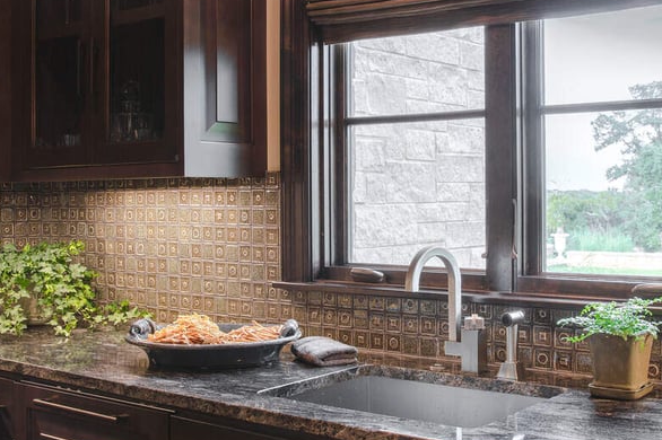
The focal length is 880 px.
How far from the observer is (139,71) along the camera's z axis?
2573 millimetres

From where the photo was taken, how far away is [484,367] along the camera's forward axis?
6.90ft

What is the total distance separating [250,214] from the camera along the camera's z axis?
8.76ft

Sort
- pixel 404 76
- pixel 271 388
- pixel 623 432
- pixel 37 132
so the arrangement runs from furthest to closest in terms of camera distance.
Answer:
pixel 37 132
pixel 404 76
pixel 271 388
pixel 623 432

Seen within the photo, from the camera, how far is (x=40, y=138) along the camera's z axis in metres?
2.91

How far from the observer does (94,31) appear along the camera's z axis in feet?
8.79

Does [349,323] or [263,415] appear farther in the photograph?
[349,323]

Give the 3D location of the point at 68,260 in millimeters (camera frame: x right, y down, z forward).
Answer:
(-873, 133, 3017)

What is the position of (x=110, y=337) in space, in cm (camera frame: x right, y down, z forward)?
(-67, 36, 276)

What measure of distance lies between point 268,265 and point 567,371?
0.98 meters

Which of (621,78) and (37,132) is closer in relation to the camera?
(621,78)

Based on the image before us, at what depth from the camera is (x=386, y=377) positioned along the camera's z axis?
7.10 ft

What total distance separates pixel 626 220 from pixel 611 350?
0.40 m

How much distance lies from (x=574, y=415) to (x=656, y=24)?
93cm

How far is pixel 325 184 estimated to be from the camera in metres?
2.55

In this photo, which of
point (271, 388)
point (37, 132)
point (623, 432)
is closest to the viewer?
point (623, 432)

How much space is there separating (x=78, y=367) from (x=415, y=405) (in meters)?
0.86

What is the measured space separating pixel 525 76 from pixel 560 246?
436mm

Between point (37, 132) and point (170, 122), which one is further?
point (37, 132)

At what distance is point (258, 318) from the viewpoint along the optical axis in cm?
266

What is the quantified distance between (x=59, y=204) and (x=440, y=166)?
1591 millimetres

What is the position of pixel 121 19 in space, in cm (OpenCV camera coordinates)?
(-61, -59, 261)

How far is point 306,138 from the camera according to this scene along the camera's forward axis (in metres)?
2.52
